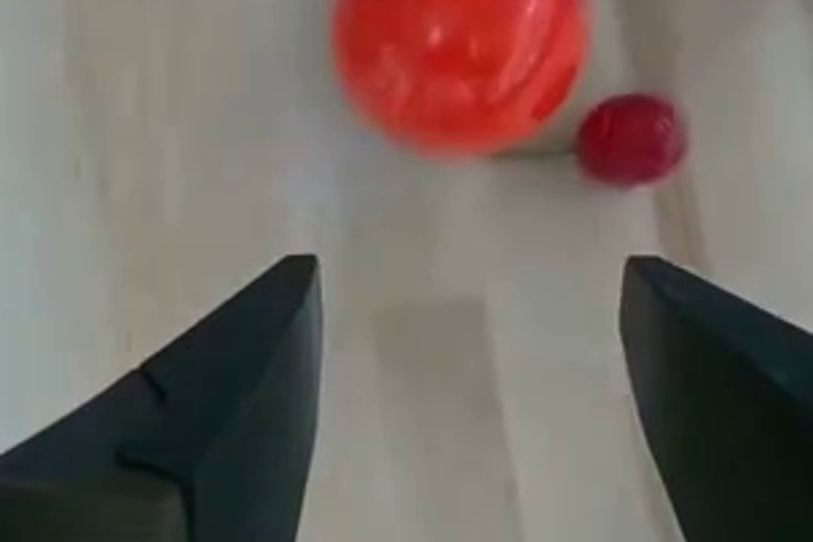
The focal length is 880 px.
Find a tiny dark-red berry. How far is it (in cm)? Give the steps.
Position in the image: (631, 135)
Edges: (575, 140), (685, 140)
Size in the image = 685 − 575 = 110 px
Actual size ≈ 2.4 cm
Depth = focal length × actual size ÷ size in the image = 880 × 2.4 ÷ 110 = 19.2 cm
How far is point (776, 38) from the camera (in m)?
0.211
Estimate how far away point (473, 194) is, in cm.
21.2
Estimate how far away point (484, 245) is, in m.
0.212
